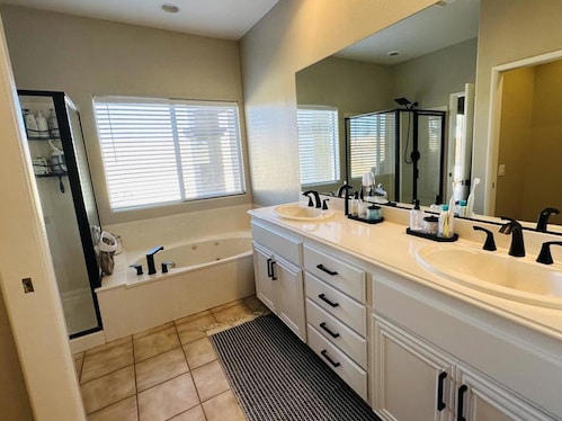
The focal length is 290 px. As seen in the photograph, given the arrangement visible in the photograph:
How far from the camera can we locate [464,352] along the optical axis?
90 cm

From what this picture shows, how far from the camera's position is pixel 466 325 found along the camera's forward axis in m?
0.89

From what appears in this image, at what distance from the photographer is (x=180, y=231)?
349cm

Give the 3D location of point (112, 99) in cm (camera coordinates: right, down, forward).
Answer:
(-166, -111, 301)

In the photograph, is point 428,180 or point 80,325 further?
point 80,325

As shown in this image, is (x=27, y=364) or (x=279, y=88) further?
(x=279, y=88)

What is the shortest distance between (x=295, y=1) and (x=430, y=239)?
214 cm

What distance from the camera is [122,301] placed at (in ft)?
8.02

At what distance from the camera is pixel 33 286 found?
1200 mm

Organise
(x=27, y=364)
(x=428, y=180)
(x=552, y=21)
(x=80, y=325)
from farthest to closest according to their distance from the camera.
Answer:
(x=80, y=325) > (x=428, y=180) > (x=27, y=364) > (x=552, y=21)

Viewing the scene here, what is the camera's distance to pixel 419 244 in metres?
1.37

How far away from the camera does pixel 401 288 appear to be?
3.65 ft

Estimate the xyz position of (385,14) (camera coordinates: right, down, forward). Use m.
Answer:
(0.61, -1.13, 1.56)

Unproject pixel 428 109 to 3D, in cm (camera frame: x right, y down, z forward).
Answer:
(83, -56, 151)

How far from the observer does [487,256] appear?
3.79ft

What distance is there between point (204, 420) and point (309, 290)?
868 millimetres

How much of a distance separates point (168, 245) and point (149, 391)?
168cm

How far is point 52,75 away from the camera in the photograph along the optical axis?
9.10 feet

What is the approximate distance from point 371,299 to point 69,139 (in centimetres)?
241

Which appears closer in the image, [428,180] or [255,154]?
[428,180]

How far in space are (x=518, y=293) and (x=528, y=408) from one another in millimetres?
306

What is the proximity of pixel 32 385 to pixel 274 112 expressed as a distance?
252 cm

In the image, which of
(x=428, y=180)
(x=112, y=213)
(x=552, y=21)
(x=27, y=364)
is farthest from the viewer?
(x=112, y=213)
